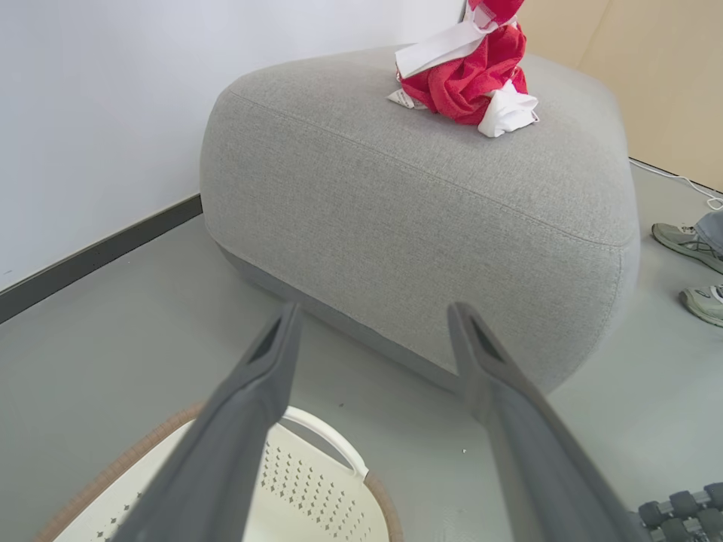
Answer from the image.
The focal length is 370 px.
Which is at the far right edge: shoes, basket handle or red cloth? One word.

Shoes

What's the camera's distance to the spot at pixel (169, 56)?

551 millimeters

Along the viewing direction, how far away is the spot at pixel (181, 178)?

688 millimeters

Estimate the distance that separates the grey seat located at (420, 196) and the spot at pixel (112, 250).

547 millimeters

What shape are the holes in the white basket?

Small and round

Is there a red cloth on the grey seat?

Yes, a red and white cloth is lying on top of it.

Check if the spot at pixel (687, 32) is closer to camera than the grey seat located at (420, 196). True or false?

False

